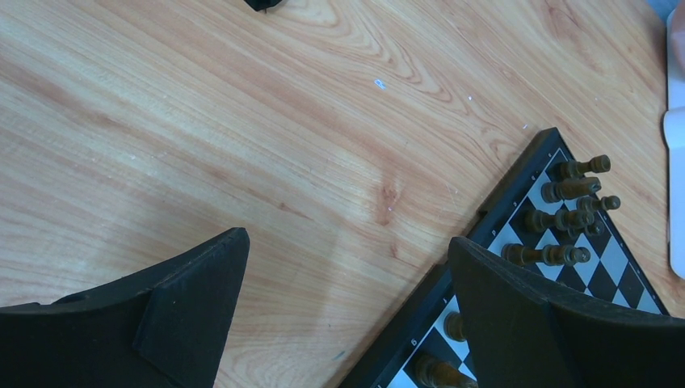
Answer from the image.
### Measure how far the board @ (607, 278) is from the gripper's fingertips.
Approx. 26.5 centimetres.

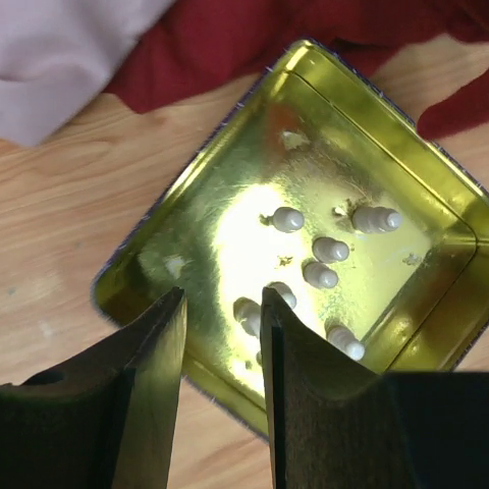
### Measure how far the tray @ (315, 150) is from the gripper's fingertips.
Approx. 14.6 centimetres.

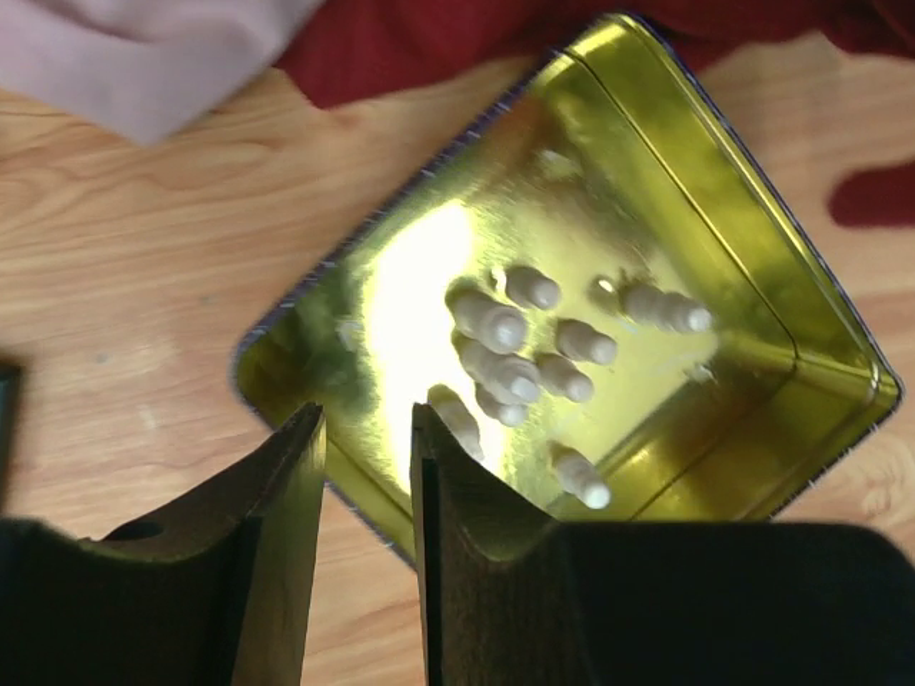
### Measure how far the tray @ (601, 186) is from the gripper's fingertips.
Approx. 14.8 centimetres.

